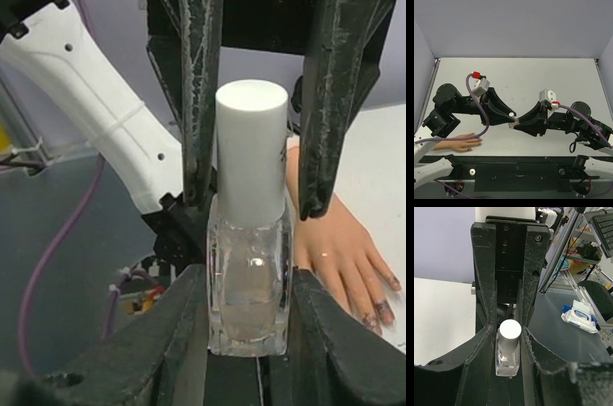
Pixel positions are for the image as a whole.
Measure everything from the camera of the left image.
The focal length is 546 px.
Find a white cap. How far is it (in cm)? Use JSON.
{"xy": [251, 147], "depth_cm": 11.5}
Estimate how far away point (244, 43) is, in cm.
17.8
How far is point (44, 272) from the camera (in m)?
0.670
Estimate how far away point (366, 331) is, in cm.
9.8
